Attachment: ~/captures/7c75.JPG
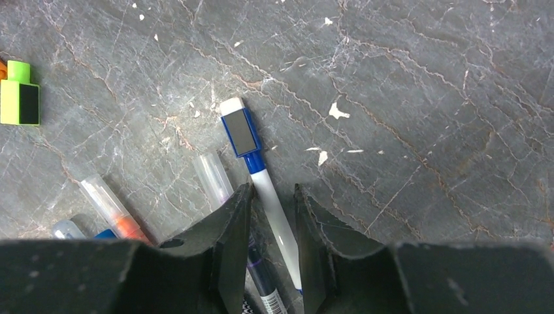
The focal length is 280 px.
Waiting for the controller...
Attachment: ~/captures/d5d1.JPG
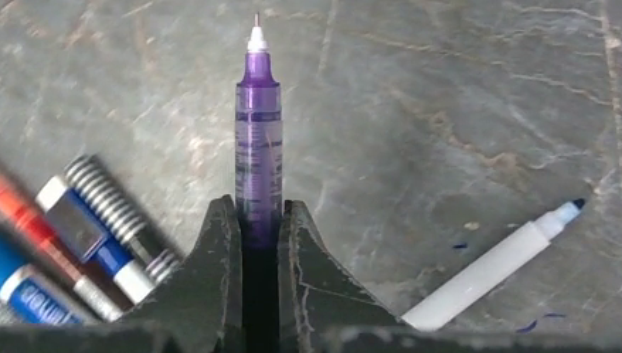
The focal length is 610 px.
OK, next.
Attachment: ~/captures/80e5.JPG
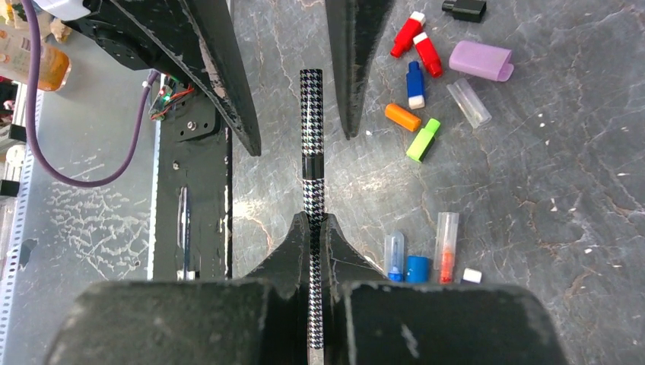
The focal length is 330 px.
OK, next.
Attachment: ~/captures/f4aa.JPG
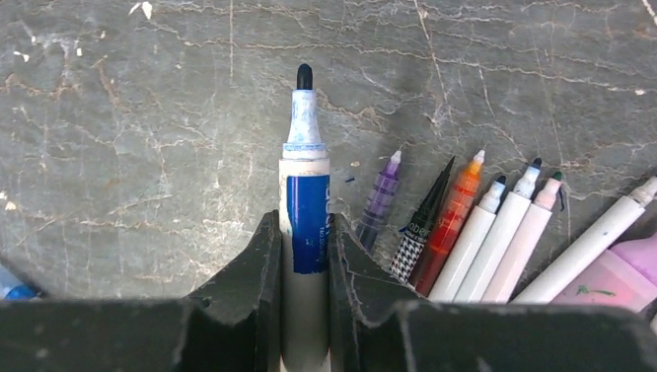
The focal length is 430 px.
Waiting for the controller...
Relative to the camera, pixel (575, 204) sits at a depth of 17.6 centimeters.
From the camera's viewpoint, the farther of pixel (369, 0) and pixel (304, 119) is pixel (369, 0).
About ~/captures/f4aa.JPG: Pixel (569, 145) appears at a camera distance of 17.4 centimeters.
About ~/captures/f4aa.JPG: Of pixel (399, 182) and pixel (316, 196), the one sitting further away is pixel (399, 182).
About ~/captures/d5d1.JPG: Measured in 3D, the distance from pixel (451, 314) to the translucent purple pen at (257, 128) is 9.7 centimeters.
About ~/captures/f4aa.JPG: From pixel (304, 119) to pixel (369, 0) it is 8.9 centimeters.
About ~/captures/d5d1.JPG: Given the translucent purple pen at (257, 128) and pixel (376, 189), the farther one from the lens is pixel (376, 189).
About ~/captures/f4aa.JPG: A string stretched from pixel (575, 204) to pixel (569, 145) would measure 2.4 centimeters.
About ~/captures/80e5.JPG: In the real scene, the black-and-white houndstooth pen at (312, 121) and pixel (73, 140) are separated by 56.8 centimeters, point to point.
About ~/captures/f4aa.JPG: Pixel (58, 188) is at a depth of 21.4 centimeters.
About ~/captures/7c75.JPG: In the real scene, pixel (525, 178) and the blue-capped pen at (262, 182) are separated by 13.3 centimeters, point to point.
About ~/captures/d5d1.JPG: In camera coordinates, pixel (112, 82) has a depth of 21.5 centimeters.
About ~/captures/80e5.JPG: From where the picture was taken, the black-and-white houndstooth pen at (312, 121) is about 13.9 centimeters away.
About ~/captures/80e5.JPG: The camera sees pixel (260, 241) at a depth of 33.0 centimeters.
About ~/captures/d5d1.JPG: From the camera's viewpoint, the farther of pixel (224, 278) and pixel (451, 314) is pixel (451, 314).
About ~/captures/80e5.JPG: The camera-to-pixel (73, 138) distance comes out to 53.7 centimeters.
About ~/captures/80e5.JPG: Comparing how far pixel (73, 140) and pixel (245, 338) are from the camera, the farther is pixel (73, 140).
